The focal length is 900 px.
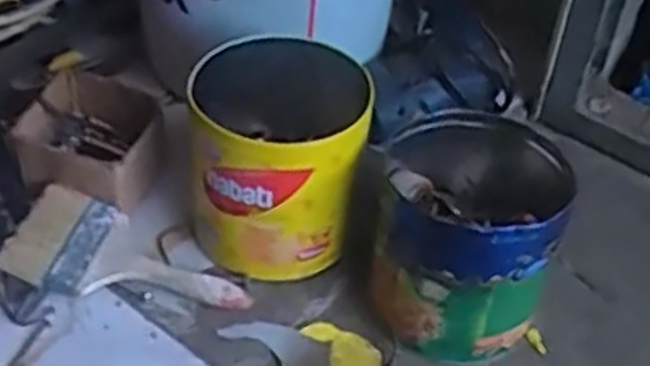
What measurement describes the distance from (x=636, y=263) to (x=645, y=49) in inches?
12.45

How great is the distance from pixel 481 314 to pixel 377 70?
334 millimetres

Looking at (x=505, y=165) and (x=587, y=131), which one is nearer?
(x=505, y=165)

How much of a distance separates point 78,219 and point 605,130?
0.56m

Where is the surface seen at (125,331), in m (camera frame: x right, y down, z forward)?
(-0.161, 0.120, 0.730)

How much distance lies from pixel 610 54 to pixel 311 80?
1.196ft

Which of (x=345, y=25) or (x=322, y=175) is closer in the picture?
(x=322, y=175)

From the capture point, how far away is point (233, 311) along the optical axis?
74.3 centimetres

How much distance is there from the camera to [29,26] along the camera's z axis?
3.074 ft

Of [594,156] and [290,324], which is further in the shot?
[594,156]

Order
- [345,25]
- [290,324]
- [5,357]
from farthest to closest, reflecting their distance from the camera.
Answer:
[345,25] → [290,324] → [5,357]

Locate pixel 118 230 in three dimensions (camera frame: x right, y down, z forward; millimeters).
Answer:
(-173, 40, 758)

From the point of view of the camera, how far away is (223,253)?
2.514 feet

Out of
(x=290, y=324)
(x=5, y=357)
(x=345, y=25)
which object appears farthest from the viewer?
(x=345, y=25)

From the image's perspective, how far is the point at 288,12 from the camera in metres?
0.86

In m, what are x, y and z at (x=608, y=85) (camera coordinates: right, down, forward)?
(0.324, -0.112, 1.016)

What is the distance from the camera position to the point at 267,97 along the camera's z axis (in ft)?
2.71

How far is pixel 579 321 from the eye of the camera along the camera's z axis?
785 millimetres

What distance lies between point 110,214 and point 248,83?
167mm

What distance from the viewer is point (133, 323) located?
73.4cm

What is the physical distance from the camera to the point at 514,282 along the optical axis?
0.71m

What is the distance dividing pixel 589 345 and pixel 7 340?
0.48 m

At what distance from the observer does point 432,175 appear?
80.6 cm
